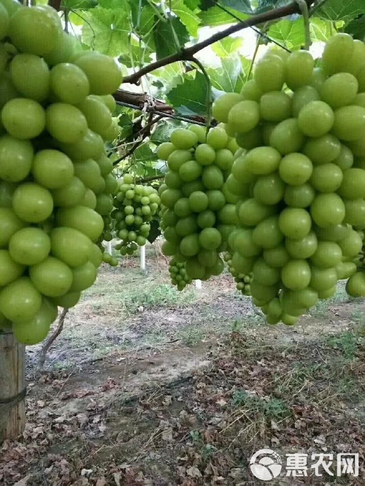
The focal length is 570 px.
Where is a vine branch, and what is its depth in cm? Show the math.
Position in the image: (51, 339)
Opposite edges: (37, 369), (67, 309)
Size in the image = sqrt((67 - 37)^2 + (369 - 309)^2) = 67 px
Real size: about 18.5 cm
Depth = focal length * real size / size in the image = 570 * 18.5 / 67 = 157.4 cm
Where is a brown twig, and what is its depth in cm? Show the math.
Position in the image: (152, 106)
Opposite edges: (114, 94), (205, 123)
Size in the image = sqrt((205 - 114)^2 + (123 - 94)^2) = 96 px
Real size: about 16.1 cm
Depth = focal length * real size / size in the image = 570 * 16.1 / 96 = 95.6 cm
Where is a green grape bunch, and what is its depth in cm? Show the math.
Position in the image: (197, 199)
Opposite edges: (196, 278), (197, 126)
Size in the image = sqrt((197 - 196)^2 + (278 - 126)^2) = 152 px
Real size: about 19.9 cm
Depth = focal length * real size / size in the image = 570 * 19.9 / 152 = 74.6 cm
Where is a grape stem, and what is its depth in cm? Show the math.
Position in the image: (208, 92)
Opposite edges: (195, 57), (207, 134)
Size in the image = sqrt((207 - 195)^2 + (134 - 57)^2) = 78 px
Real size: about 10.2 cm
Depth = focal length * real size / size in the image = 570 * 10.2 / 78 = 74.5 cm
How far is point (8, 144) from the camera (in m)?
0.565
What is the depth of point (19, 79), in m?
0.565
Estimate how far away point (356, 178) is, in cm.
61.0
